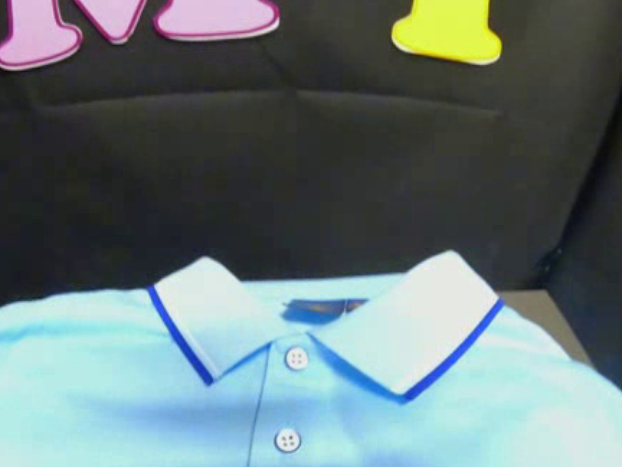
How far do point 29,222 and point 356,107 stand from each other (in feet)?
1.692

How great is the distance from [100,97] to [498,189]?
60.9 centimetres

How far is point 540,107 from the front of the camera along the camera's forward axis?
0.643m

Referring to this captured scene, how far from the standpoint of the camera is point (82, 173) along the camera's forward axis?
23.56 inches

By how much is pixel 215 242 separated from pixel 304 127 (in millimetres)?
237

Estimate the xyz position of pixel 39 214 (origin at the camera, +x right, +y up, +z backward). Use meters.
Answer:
(-0.402, 0.050, -0.613)

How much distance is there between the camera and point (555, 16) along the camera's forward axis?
56.8 cm

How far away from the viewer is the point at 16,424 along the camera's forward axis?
14.5 centimetres

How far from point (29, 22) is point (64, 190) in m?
0.296

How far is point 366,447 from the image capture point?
0.148m

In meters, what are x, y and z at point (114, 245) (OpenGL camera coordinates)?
(-0.298, -0.014, -0.665)

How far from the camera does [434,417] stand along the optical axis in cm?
16.0

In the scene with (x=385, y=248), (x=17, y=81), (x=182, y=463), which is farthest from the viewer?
(x=385, y=248)

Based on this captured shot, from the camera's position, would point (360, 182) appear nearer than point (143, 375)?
No

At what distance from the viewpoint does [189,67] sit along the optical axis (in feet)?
1.813

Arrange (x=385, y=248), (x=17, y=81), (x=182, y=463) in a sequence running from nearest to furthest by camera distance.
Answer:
(x=182, y=463) < (x=17, y=81) < (x=385, y=248)

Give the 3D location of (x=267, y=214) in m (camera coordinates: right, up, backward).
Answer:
(-0.063, 0.033, -0.679)

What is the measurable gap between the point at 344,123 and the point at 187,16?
10.51 inches

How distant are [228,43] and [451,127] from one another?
0.335 metres

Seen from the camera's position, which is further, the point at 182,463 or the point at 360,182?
the point at 360,182

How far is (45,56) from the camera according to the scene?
0.498 metres

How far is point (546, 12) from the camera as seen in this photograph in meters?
0.564

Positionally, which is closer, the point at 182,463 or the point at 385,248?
the point at 182,463
